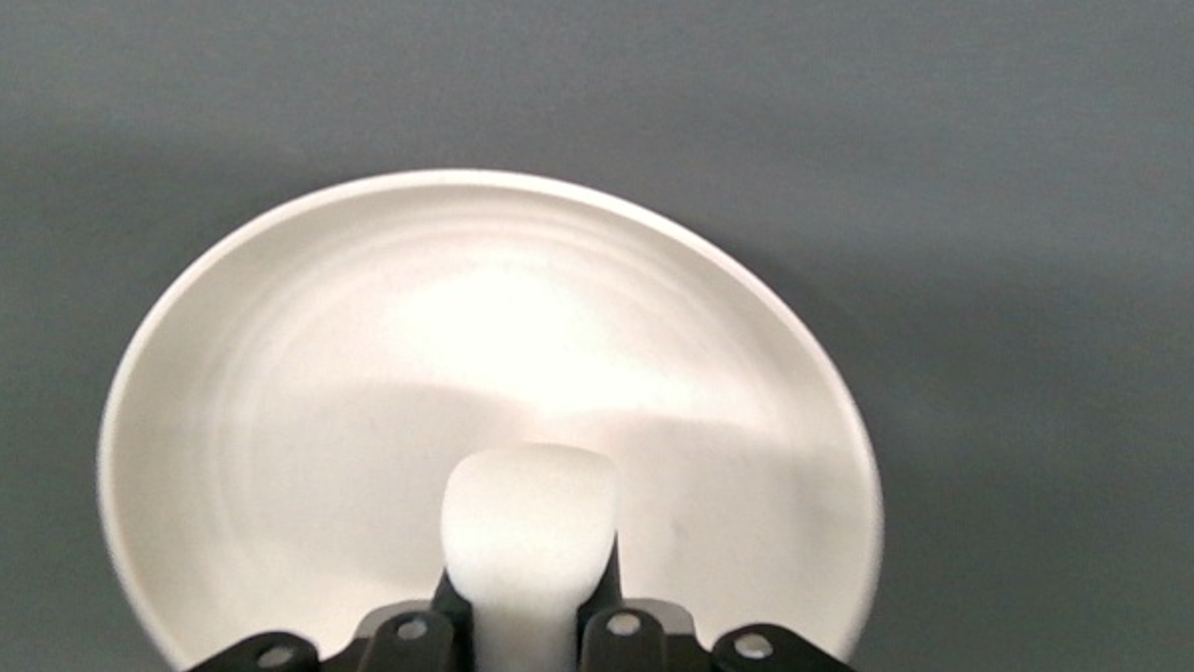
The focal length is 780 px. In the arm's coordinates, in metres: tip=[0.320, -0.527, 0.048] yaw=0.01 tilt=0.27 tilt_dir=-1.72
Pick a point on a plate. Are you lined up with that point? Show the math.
Plate: at (303, 403)
Spot straight below the gripper: (539, 603)
Offset right in the image ≈ -0.065 m
Offset up in the image ≈ 0.024 m
Image right, in the arm's axes = (cos(yaw), sin(yaw)) = (cos(0.01), sin(0.01)) = (1.000, 0.010)
Image up, in the arm's axes = (-sin(yaw), cos(yaw)) = (-0.010, 1.000)
Move = offset right × image right + offset up × image up = -0.065 × (1.000, 0.010) + 0.024 × (-0.010, 1.000) = (-0.065, 0.023) m
Goal = tip + move = (0.320, -0.527) + (-0.065, 0.023) = (0.255, -0.504) m
Distance to move = √((-0.065)² + 0.023²) = 0.069 m
Lined up (within 0.02 m)? 0.069 ≥ 0.02, so no
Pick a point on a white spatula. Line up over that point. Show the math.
White spatula: at (527, 553)
Spot straight below the gripper: (539, 603)
Offset right in the image ≈ 0.002 m
Offset up in the image ≈ 0.034 m
Image right, in the arm's axes = (cos(yaw), sin(yaw)) = (cos(0.01), sin(0.01)) = (1.000, 0.010)
Image up, in the arm's axes = (-sin(yaw), cos(yaw)) = (-0.010, 1.000)
Move = offset right × image right + offset up × image up = 0.002 × (1.000, 0.010) + 0.034 × (-0.010, 1.000) = (0.002, 0.034) m
Goal = tip + move = (0.320, -0.527) + (0.002, 0.034) = (0.322, -0.493) m
Distance to move = √(0.002² + 0.034²) = 0.034 m
Already lined up (within 0.02 m)? 0.034 ≥ 0.02, so no
